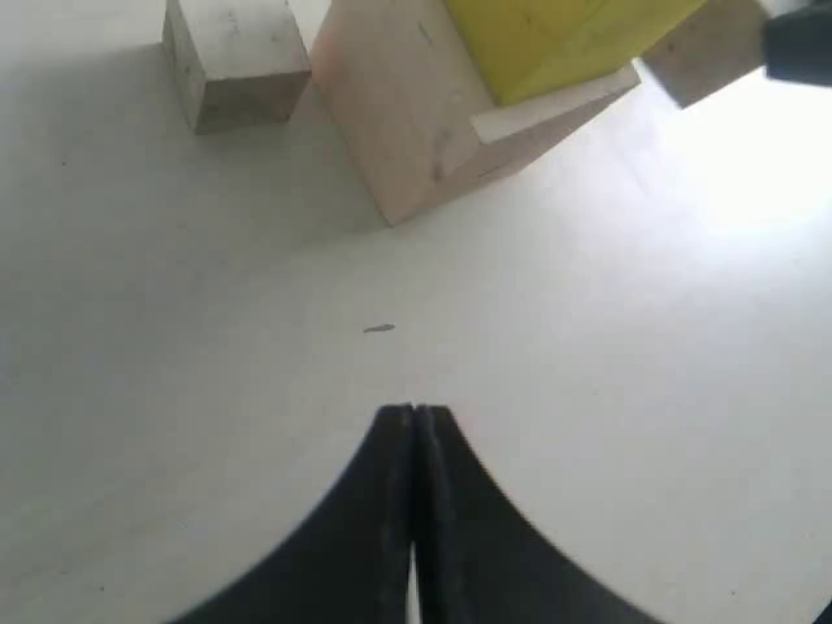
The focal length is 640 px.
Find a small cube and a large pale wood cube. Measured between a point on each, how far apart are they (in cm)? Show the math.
Small cube: at (238, 57), depth ≈ 21.7 cm
Large pale wood cube: at (429, 137), depth ≈ 21.8 cm
Gap across the image ≈ 6.9 cm
Depth gap = 21.8 − 21.7 = 0.1 cm
Total distance = √(gap across the image² + depth gap²) = √(6.9² + 0.1²) = 6.9 cm
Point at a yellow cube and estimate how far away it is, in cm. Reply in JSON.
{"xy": [533, 46], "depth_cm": 18.2}
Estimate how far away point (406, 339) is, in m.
0.26
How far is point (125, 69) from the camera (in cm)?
23.9
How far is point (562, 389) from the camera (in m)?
0.28
